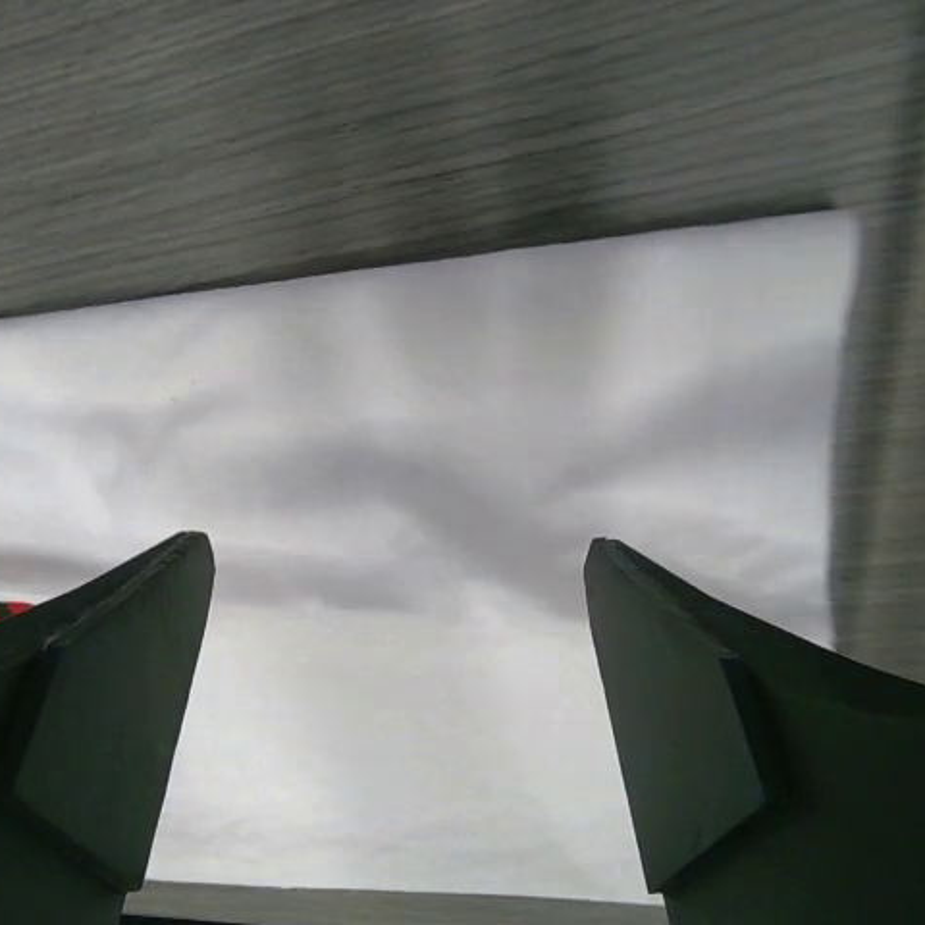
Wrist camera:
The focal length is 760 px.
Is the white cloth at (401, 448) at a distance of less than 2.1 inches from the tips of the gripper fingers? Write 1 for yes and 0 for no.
0
